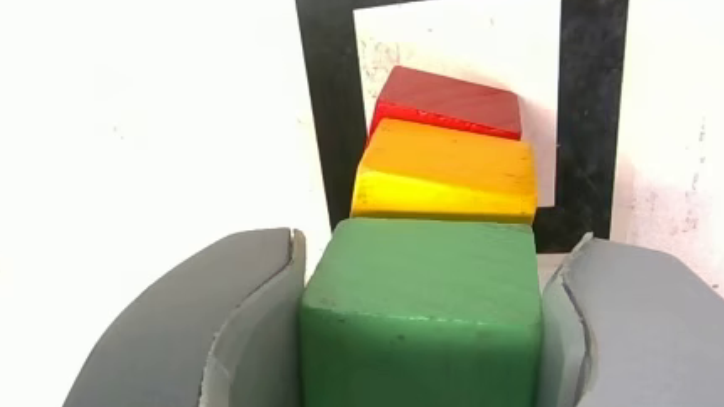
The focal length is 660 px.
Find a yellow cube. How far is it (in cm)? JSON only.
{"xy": [419, 172], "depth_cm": 15.3}
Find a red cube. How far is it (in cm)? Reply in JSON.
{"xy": [419, 96], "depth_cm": 18.8}
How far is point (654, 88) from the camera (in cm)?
19.6
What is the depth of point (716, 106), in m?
0.20
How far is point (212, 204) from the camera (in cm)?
25.5
